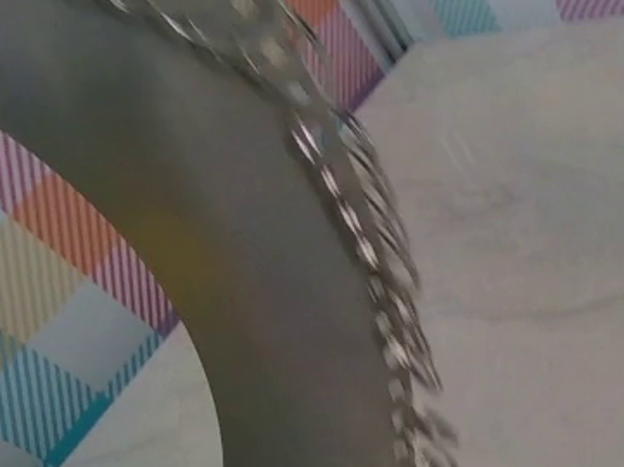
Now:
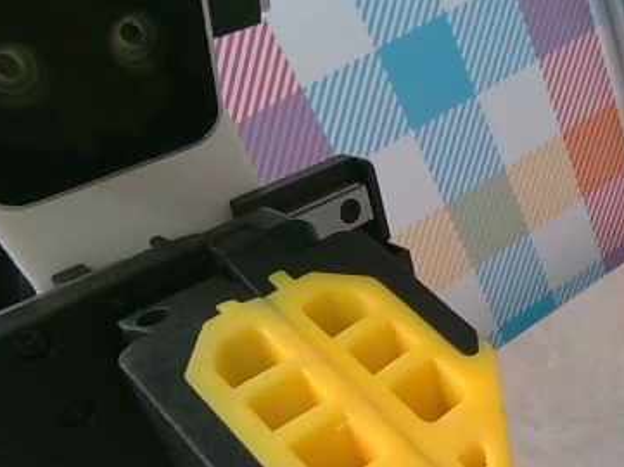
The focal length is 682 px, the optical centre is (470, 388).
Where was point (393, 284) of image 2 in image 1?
moved
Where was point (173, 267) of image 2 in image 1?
moved
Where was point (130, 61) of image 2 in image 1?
moved
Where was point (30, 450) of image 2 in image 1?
moved
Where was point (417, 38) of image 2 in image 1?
out of view
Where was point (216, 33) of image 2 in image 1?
moved
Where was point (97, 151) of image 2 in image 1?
moved
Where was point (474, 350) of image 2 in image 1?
moved
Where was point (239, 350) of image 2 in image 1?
out of view
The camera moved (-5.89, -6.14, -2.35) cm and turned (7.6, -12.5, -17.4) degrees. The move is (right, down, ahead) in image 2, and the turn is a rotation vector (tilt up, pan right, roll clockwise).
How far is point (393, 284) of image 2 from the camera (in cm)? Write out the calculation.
In image 1: it moved, so can't triangulate
Depth ≈ 12.6 cm
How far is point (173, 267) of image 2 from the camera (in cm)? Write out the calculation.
In image 1: it moved, so can't triangulate
Depth ≈ 12.9 cm
